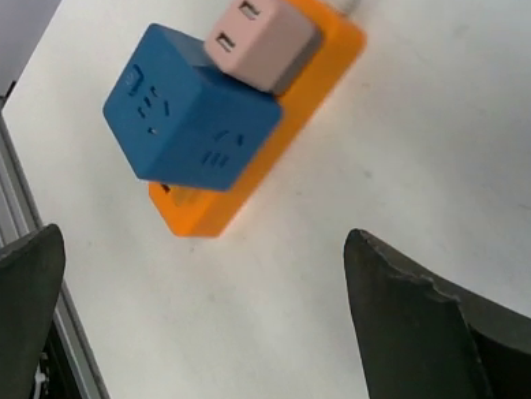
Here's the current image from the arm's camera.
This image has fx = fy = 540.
Operator: If a laser pointer held at the orange strip put its dot on the blue plug at column 193, row 118, in which direction across the image was it shining, left or right?
Robot: Left.
Operator: Scanning the gripper left-to-right across the camera view, does it line up with the orange strip before or after crossing where it is now?
Robot: After.
